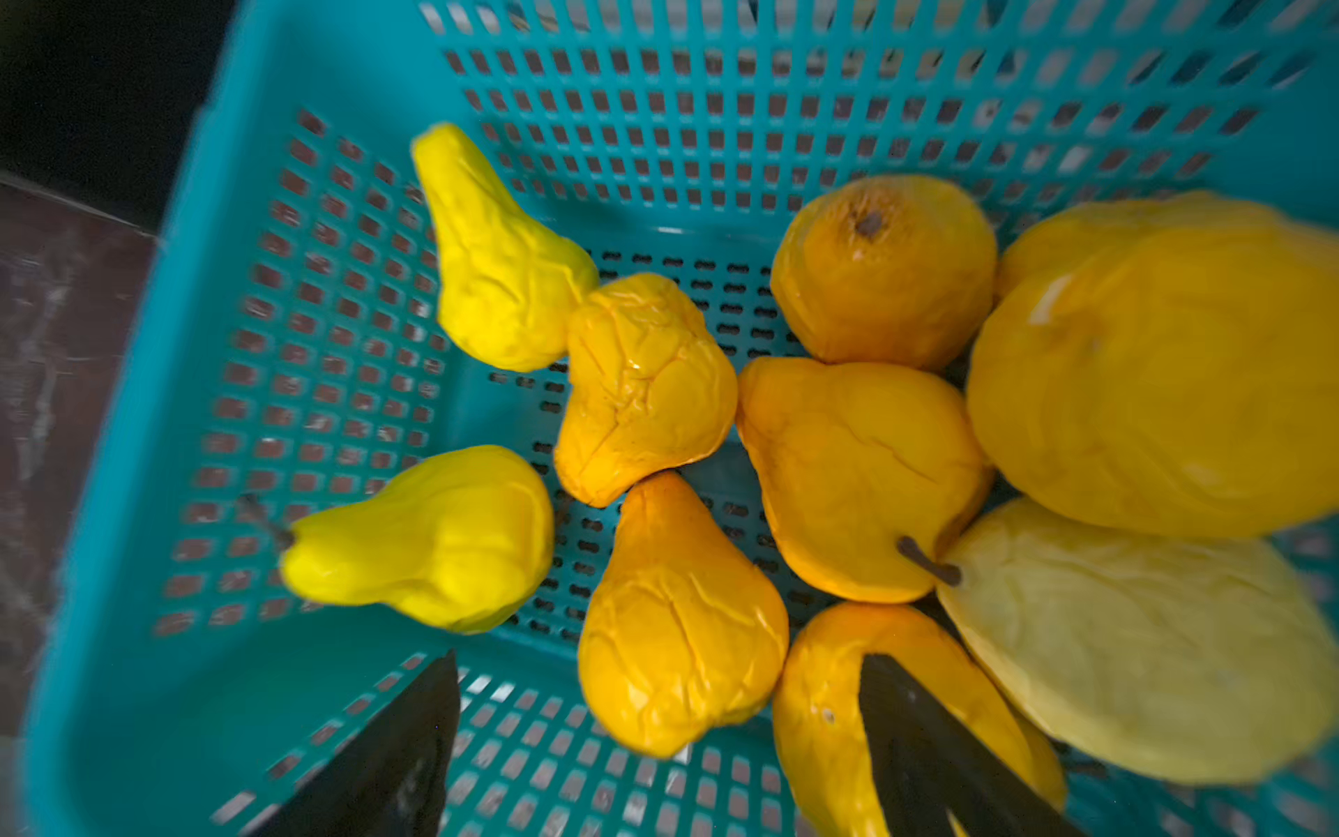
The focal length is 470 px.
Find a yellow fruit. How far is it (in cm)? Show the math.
Location: (685, 637)
Opposite edges: (583, 693), (745, 557)
Apparent size = √((745 − 583)² + (693 − 557)²) = 212 px
Actual size ≈ 6.3 cm
Distance from the camera = focal length × actual size / apparent size = 470 × 6.3 / 212 = 14.0 cm
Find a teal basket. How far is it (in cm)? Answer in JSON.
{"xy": [662, 123], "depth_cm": 17.3}
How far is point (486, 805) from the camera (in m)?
0.142
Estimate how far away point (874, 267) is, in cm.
13.7
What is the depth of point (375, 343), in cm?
20.0
